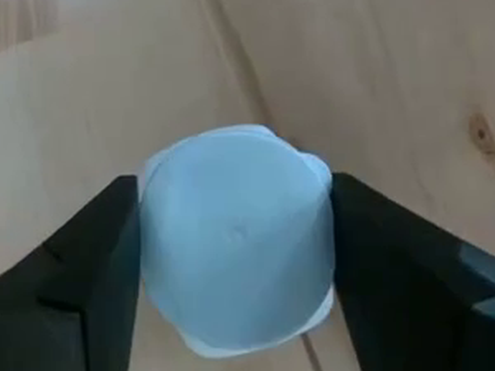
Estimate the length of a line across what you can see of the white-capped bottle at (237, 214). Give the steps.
True span ≈ 4.1 cm
Edge pixels: (237, 126), (237, 355)
Span in pixels = 355 − 126 = 229 px
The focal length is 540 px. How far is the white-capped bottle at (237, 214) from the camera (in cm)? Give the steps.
Depth = focal length × true span ÷ span in pixels = 540 × 4.1 ÷ 229 = 9.7 cm
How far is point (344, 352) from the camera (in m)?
0.172
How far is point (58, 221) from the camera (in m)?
0.182
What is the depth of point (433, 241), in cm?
7.6
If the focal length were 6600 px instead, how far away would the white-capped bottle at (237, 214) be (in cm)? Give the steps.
Depth = focal length × true span ÷ span in pixels = 6600 × 4.1 ÷ 229 = 118.2 cm
